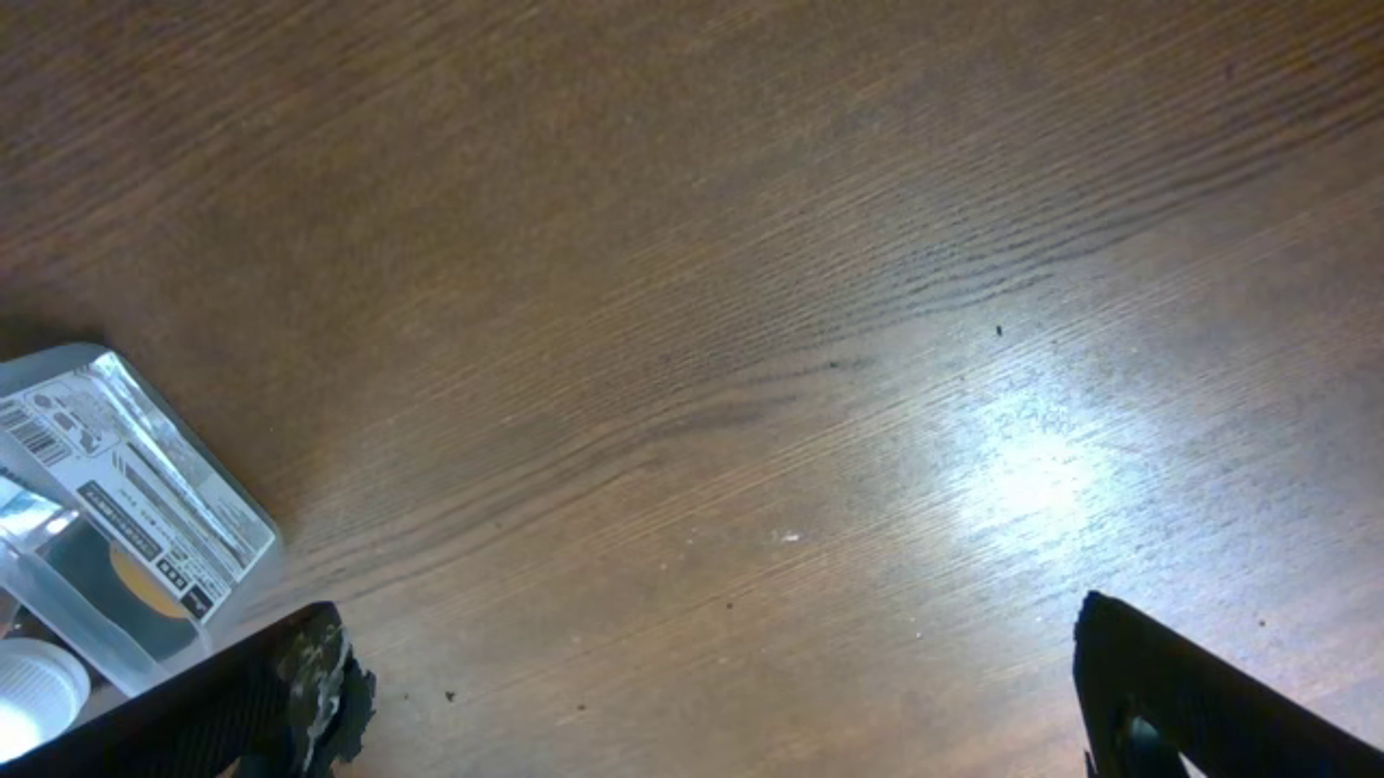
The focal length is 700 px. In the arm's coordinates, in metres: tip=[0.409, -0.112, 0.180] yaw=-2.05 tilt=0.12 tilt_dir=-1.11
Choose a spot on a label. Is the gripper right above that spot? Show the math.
Label: pixel (83, 420)
Where the gripper would land: (653, 318)
Gap right in the picture ≈ -0.188 m
Gap up in the picture ≈ -0.021 m
Picture right, in the arm's axes = (cos(yaw), sin(yaw)) = (cos(-2.05), sin(-2.05)) = (-0.461, -0.887)
Picture up, in the arm's axes = (-sin(yaw), cos(yaw)) = (0.887, -0.461)
Move = gap right × picture right + gap up × picture up = -0.188 × (-0.461, -0.887) + (-0.021) × (0.887, -0.461) = (0.068, 0.176) m
New position = tip + move = (0.409, -0.112) + (0.068, 0.176) = (0.477, 0.064) m
Distance to move = √(0.068² + 0.176²) = 0.189 m
Lined up (within 0.02 m)? 0.189 ≥ 0.02, so no
